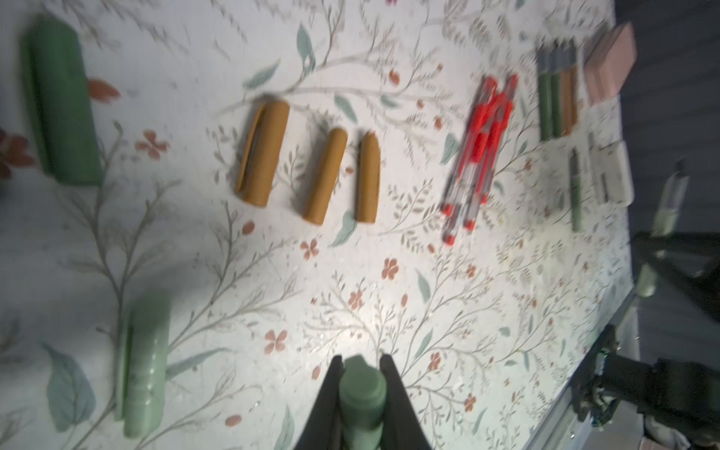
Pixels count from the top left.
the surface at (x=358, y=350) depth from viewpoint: 18.0 cm
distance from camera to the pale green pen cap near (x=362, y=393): 6.3 cm
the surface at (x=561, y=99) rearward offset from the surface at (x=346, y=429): 27.5 cm
